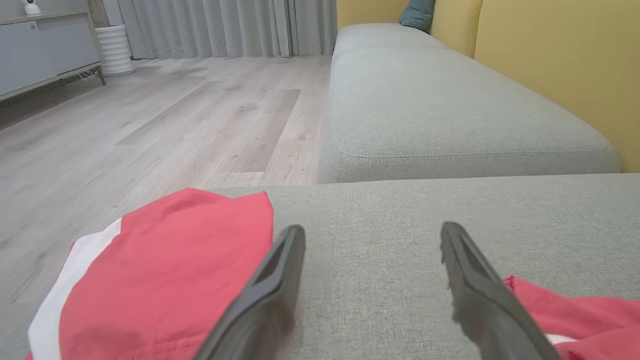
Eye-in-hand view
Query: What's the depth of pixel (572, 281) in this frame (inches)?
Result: 9.4 inches
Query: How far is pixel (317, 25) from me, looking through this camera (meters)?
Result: 3.610 meters
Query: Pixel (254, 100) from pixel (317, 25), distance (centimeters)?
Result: 177.8 centimeters
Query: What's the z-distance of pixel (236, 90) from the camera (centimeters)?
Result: 248.9 centimeters
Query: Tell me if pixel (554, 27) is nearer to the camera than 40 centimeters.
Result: No
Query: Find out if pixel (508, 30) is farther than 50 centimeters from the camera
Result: Yes
